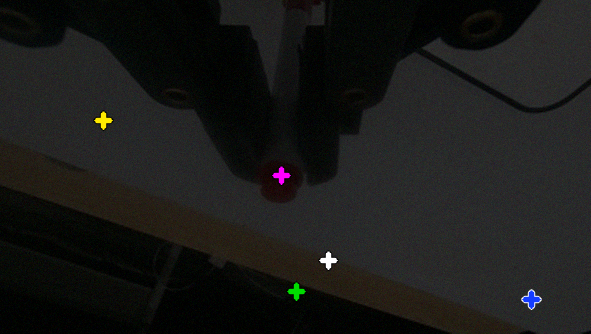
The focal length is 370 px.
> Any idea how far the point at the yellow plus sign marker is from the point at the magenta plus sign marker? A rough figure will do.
0.20 m
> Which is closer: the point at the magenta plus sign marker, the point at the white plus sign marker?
the point at the magenta plus sign marker
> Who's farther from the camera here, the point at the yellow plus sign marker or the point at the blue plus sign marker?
the point at the blue plus sign marker
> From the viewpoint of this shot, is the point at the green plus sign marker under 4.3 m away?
yes
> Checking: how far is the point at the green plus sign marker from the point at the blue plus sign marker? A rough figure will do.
1.53 m
